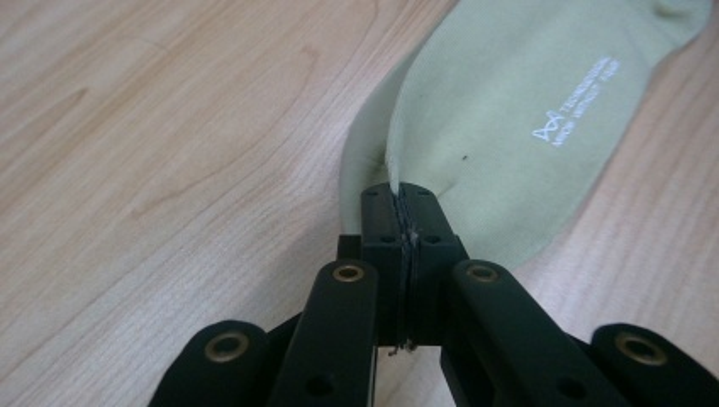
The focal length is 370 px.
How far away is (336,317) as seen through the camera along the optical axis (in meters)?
0.061

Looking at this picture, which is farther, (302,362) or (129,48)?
(129,48)

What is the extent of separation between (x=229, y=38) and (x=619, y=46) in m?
0.167

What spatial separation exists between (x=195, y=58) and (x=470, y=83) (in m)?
0.115

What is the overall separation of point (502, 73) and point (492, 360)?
11.5cm

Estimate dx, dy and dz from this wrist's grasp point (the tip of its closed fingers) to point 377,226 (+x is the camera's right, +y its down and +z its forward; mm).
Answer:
(-5, -2, -28)

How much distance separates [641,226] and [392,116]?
4.01 inches

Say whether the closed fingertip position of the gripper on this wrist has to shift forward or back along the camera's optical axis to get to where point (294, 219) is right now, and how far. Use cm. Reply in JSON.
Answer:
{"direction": "forward", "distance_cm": 2.0}

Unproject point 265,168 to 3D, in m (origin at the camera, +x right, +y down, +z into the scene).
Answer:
(-0.036, -0.013, 0.140)

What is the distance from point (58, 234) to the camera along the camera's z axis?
0.425 ft

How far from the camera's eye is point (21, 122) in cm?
14.5

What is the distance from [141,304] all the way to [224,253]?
0.102 feet

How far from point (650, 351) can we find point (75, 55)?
0.214m

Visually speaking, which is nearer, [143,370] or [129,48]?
[143,370]

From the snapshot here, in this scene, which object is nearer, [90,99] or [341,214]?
[341,214]

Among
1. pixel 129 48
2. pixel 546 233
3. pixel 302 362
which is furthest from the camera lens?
pixel 129 48

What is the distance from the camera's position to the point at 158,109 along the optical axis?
0.487 feet

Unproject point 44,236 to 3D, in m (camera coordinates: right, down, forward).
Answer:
(-0.111, 0.012, 0.129)

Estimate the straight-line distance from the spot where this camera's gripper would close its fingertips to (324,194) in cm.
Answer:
3.4

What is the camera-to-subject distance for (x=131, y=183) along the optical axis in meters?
0.137

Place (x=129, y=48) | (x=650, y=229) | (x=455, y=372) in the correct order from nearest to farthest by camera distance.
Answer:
(x=455, y=372) < (x=650, y=229) < (x=129, y=48)

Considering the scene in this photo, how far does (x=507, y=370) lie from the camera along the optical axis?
51 millimetres

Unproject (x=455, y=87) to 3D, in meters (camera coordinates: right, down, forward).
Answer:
(0.035, -0.042, 0.133)

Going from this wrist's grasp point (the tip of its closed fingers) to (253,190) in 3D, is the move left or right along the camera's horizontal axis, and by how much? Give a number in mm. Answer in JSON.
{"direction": "left", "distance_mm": 49}

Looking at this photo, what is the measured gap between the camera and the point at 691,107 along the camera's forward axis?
0.154 meters

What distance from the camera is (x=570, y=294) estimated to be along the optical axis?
0.415ft

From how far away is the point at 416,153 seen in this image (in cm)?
12.1
